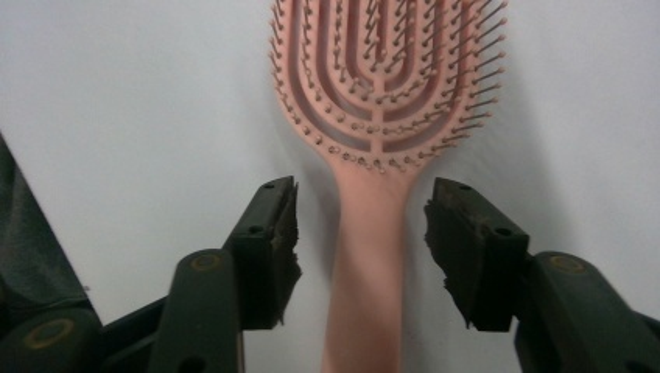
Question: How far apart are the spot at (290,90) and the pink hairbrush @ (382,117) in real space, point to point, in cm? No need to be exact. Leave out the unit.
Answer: 3

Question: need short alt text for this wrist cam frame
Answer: Pink hairbrush between two black gripper jaws

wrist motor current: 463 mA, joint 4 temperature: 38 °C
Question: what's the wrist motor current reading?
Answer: The wrist motor current is 463 mA.

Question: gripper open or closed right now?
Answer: Open

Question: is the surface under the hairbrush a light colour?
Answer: Yes, it's whitish

